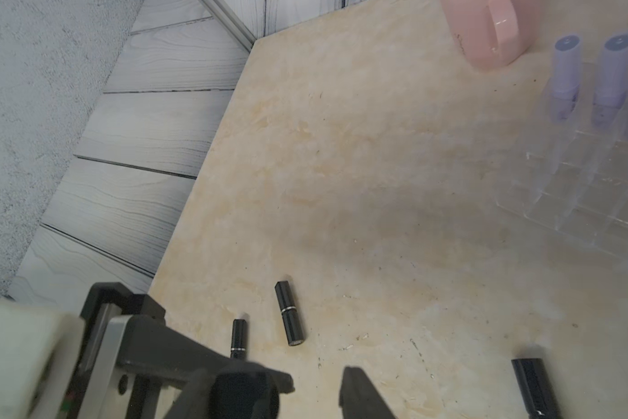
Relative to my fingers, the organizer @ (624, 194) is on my right.
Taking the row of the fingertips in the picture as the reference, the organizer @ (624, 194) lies above it.
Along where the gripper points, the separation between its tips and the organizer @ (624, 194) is 0.156m.
